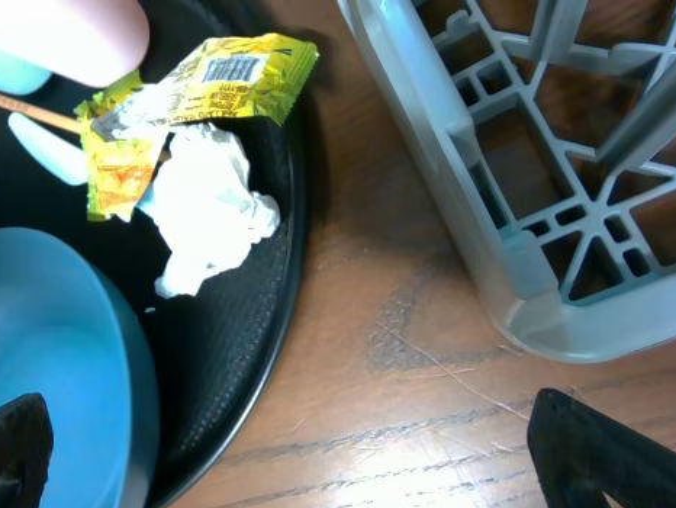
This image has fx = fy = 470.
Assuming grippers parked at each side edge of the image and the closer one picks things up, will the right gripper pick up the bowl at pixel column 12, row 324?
No
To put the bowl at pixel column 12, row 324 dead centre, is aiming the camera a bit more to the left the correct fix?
Yes
